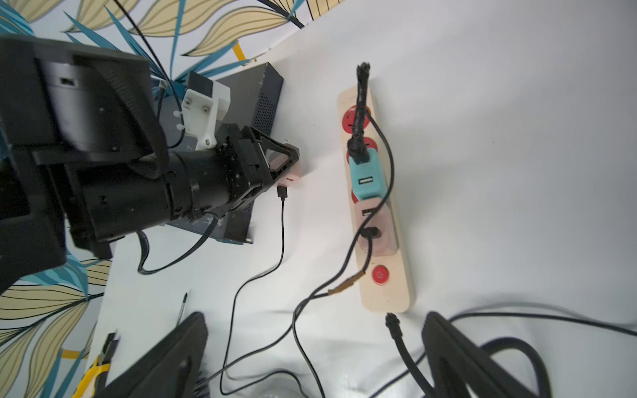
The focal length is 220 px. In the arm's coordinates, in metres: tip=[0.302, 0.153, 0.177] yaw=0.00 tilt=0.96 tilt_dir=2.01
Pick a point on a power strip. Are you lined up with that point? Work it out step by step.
Power strip: at (386, 282)
Spot straight below the gripper: (391, 305)
Error right in the picture ≈ -0.003 m
Error up in the picture ≈ 0.018 m
Picture right, in the arm's axes = (cos(yaw), sin(yaw)) = (cos(0.00), sin(0.00)) = (1.000, 0.000)
Picture up, in the arm's axes = (-sin(yaw), cos(yaw)) = (0.000, 1.000)
Move = error right × picture right + error up × picture up = -0.003 × (1.000, 0.000) + 0.018 × (0.000, 1.000) = (-0.003, 0.018) m
Target = tip + move = (0.302, 0.153) + (-0.003, 0.018) = (0.299, 0.171) m
Distance to move = √((-0.003)² + 0.018²) = 0.018 m
Lined up (within 0.02 m)? 0.018 < 0.02, so yes
